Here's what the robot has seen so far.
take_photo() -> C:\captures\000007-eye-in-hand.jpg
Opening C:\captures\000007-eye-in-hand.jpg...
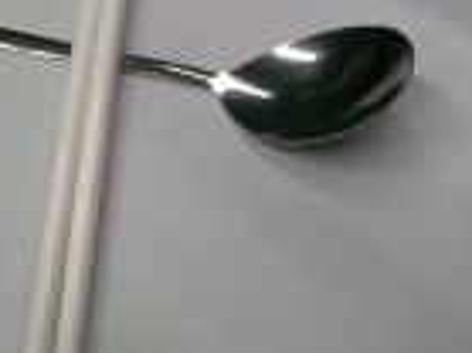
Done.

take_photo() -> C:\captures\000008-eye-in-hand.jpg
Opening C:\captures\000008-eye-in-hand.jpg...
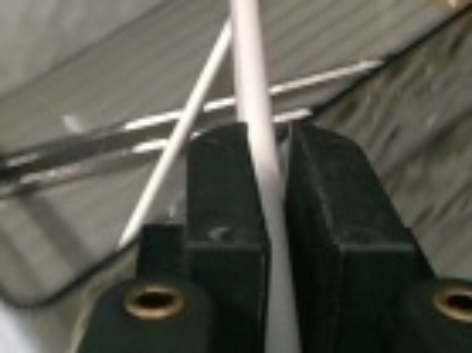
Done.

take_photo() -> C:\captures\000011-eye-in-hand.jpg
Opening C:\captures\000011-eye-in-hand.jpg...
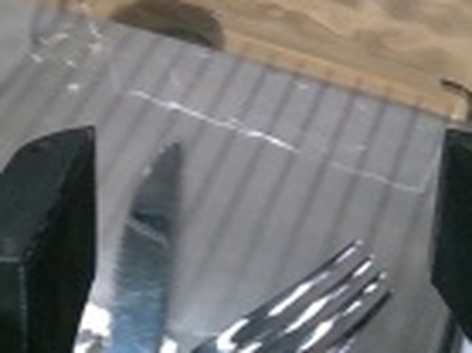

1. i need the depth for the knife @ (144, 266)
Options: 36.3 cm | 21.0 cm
21.0 cm
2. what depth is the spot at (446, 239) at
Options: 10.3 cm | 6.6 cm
10.3 cm
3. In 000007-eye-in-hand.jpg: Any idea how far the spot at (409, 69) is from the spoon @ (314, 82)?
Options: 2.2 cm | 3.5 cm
2.2 cm
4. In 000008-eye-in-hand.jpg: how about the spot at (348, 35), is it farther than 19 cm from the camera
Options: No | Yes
Yes
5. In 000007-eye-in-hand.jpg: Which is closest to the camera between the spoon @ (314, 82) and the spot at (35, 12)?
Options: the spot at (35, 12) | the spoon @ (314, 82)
the spoon @ (314, 82)
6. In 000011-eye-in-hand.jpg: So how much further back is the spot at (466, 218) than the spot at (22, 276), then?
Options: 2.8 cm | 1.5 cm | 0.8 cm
2.8 cm
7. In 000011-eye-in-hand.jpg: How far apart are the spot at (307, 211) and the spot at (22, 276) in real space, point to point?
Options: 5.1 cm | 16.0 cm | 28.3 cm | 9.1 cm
16.0 cm
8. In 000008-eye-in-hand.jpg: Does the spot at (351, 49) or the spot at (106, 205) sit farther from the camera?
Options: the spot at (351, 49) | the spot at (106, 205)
the spot at (351, 49)
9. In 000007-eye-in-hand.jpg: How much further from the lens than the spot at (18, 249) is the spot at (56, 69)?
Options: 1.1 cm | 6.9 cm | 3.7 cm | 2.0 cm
3.7 cm
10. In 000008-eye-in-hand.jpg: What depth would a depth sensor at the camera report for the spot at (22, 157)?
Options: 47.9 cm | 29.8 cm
29.8 cm
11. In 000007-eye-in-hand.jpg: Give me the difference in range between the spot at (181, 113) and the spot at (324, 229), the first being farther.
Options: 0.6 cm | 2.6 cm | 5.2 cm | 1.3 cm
2.6 cm
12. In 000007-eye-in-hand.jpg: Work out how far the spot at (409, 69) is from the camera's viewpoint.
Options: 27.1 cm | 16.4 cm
16.4 cm
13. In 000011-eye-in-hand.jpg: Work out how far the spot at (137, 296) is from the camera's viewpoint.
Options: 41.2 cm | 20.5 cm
20.5 cm
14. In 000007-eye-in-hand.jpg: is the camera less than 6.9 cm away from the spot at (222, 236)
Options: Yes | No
No
